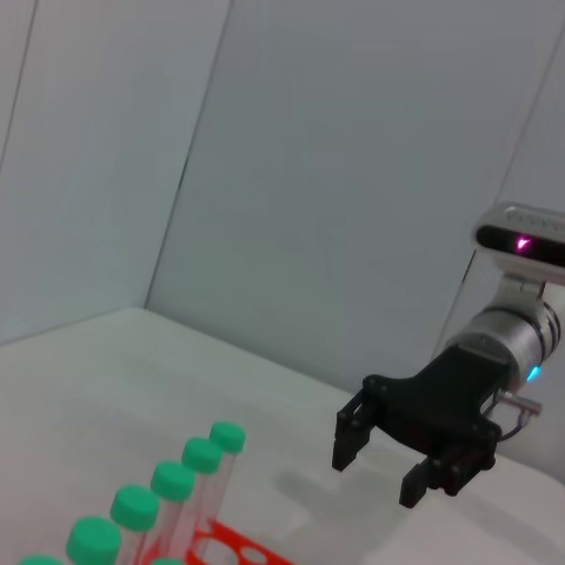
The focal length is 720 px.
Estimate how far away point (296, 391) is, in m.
0.860
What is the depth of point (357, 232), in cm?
90.3
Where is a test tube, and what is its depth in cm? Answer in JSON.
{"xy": [94, 542], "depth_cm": 28.1}
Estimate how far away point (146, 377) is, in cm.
76.7
